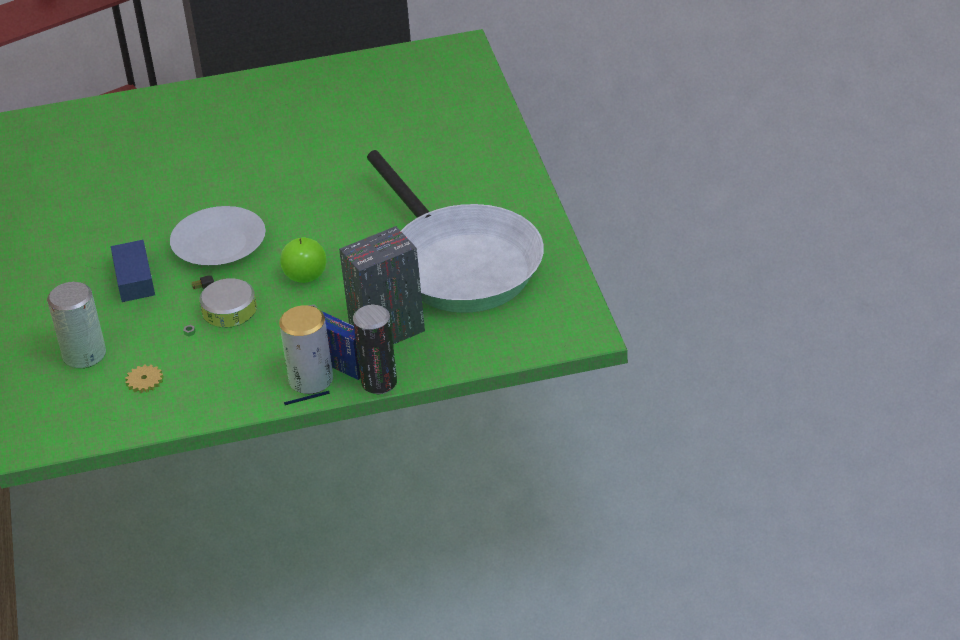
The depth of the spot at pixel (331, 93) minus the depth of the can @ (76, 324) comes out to 0.59 meters.
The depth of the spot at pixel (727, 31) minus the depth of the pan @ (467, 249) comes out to 1.58 meters.
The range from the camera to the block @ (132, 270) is 2.96 meters.
